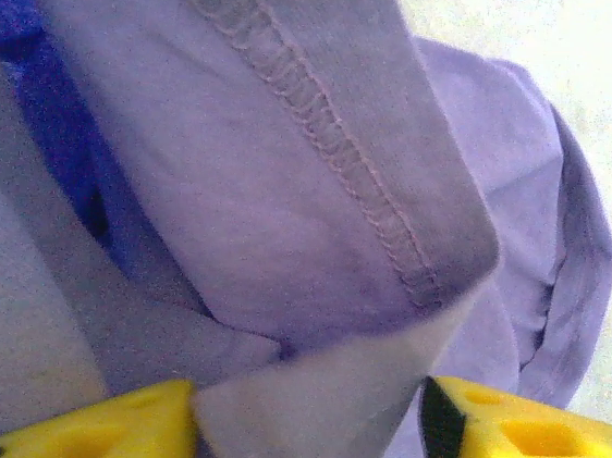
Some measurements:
I need to know: is the spot at <420, 215> over 200 millimeters from the camera? Yes or no?
No.
What's the depth to the spot at <404, 265>? Roughly is fine.
Approximately 82 millimeters.
Find which of the spot at <564, 423> and the spot at <508, 298> lies farther from the camera.
The spot at <508, 298>.
how far between the spot at <451, 23> and the spot at <438, 397>
Roughly is fine.
Approximately 295 millimeters.
farther from camera: the spot at <438, 397> or the spot at <449, 101>?
The spot at <449, 101>.
Tell me how far into the scene the spot at <451, 23> sits, measured from the camera. Roughly is fine.
Approximately 304 millimeters.
What is the distance between the spot at <449, 101> and the spot at <508, 298>, measured point to point? Roughly is fine.
Approximately 131 millimeters.
